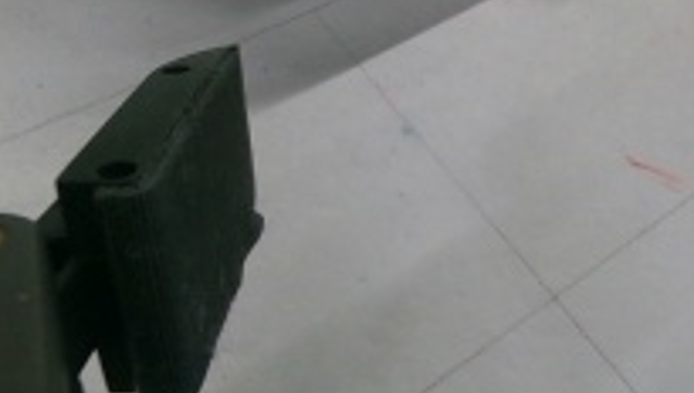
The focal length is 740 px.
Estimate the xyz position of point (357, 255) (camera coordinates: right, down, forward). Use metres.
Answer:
(0.003, 0.012, 0.151)

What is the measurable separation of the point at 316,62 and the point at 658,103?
8.4 centimetres

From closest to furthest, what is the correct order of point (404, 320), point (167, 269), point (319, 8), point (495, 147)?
point (167, 269), point (404, 320), point (495, 147), point (319, 8)

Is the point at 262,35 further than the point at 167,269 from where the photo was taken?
Yes

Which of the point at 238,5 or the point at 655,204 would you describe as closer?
the point at 655,204

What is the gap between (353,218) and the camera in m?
0.15

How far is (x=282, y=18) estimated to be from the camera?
185mm

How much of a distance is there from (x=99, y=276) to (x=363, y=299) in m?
0.07

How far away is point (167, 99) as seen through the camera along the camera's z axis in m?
0.10

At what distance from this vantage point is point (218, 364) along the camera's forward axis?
13.9 centimetres

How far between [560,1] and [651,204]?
0.211 ft

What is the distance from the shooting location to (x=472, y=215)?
0.16 m

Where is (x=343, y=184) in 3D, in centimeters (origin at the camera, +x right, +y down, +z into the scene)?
(0.0, -0.3, 16.0)

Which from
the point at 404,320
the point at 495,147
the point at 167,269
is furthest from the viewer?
the point at 495,147

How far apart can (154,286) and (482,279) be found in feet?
0.27

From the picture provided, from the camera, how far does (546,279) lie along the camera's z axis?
0.15 meters

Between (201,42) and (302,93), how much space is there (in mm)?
29

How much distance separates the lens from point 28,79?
0.17 meters

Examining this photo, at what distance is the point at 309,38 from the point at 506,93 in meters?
0.05

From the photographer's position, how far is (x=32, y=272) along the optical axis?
7.4cm

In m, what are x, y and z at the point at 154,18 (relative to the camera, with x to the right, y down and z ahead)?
(-0.046, -0.043, 0.184)

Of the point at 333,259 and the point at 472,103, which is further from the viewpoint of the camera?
the point at 472,103

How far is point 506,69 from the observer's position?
7.01 inches
